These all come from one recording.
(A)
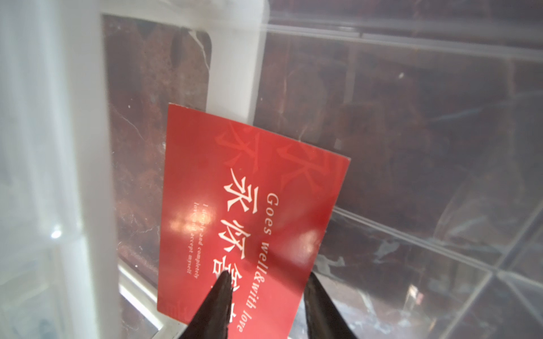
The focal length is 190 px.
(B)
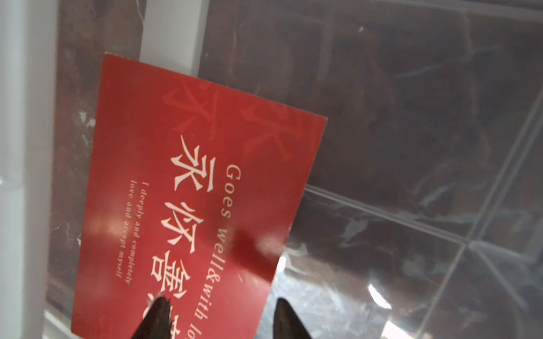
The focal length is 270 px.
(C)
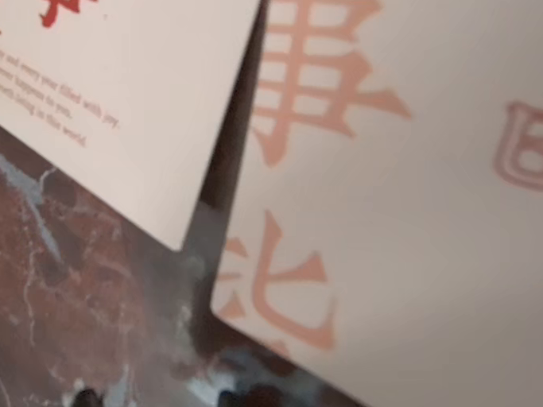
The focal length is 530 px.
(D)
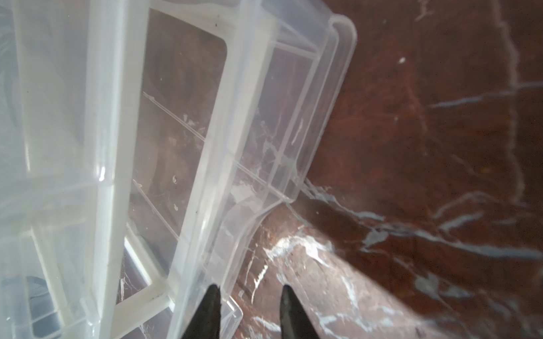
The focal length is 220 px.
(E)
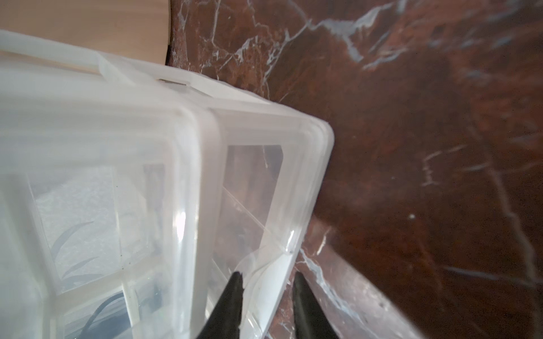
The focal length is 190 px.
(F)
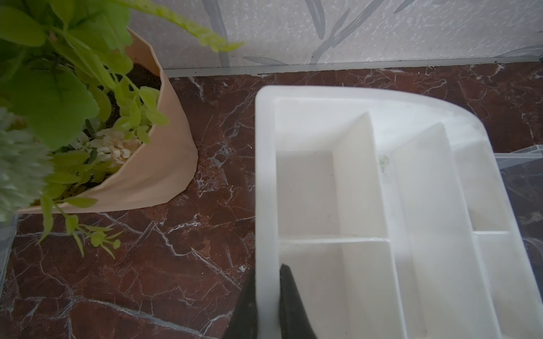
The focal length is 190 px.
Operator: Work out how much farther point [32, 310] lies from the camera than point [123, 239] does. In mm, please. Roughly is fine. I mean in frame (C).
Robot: 23 millimetres
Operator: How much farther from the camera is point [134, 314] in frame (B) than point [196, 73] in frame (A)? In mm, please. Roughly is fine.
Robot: 25 millimetres
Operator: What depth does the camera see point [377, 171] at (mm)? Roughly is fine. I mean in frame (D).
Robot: 99 millimetres
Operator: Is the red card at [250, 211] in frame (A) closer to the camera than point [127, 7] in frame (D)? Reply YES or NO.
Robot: NO
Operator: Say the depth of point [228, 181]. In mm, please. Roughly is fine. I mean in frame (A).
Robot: 100 millimetres
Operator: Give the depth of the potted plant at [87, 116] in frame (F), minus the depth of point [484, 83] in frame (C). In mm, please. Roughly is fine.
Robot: 47 millimetres
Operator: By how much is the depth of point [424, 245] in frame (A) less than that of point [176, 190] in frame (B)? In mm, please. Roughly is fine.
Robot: 33 millimetres
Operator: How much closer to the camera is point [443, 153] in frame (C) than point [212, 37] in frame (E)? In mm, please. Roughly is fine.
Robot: 110 millimetres
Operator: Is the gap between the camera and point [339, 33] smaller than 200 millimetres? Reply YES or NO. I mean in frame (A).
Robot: YES
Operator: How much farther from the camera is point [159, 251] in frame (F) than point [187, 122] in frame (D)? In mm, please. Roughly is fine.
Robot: 157 millimetres
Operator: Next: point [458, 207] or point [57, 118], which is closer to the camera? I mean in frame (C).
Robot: point [458, 207]
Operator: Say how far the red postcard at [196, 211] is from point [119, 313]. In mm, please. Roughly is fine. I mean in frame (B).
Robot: 72 millimetres
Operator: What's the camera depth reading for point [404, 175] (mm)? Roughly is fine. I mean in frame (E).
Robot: 78 millimetres
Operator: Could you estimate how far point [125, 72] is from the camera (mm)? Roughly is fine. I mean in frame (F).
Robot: 118 millimetres
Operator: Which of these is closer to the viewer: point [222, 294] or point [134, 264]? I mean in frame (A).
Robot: point [222, 294]
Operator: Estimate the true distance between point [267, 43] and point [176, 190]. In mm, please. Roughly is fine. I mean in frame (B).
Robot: 66 millimetres
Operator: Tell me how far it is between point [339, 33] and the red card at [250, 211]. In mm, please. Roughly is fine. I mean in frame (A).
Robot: 83 millimetres
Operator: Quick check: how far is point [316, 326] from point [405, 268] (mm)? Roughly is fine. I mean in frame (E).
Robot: 47 millimetres
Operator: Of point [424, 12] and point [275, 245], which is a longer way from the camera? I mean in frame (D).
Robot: point [275, 245]
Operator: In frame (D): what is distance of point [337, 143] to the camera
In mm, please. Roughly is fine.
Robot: 106 millimetres
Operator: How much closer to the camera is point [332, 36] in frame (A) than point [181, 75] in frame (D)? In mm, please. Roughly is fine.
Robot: 79 millimetres
